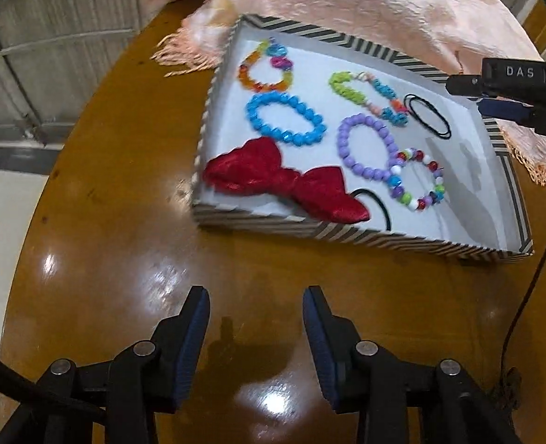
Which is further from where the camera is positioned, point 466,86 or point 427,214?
point 427,214

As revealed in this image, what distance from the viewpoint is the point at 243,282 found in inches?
7.29

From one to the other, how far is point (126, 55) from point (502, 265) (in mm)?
472

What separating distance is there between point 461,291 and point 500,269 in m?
0.077

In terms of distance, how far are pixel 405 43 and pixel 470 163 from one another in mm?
178

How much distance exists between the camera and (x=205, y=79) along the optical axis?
9.85 inches

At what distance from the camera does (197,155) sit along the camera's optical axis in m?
0.169

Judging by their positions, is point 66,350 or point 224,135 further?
point 224,135

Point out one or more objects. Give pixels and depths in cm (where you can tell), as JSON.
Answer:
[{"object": "blue bracelet", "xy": [284, 118]}, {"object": "green-and-teal bracelet", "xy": [369, 95]}, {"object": "purple bracelet", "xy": [363, 150]}, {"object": "round brown bench", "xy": [108, 262], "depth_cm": 17.2}, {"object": "striped tray", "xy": [351, 232], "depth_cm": 17.8}, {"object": "orange bracelet", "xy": [264, 70]}]

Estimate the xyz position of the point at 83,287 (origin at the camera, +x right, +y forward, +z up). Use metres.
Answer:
(-0.128, 0.162, -0.045)

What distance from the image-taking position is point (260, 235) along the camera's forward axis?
0.200 meters

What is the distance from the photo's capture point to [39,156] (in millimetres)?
1017

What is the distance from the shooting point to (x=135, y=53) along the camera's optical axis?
0.254 meters

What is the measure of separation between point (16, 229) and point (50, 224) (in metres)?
1.168

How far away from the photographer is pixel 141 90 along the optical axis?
233mm

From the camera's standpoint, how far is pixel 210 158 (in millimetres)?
202

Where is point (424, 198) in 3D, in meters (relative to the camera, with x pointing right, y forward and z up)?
(0.134, 0.229, 0.020)

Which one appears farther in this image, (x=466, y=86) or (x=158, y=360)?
(x=466, y=86)
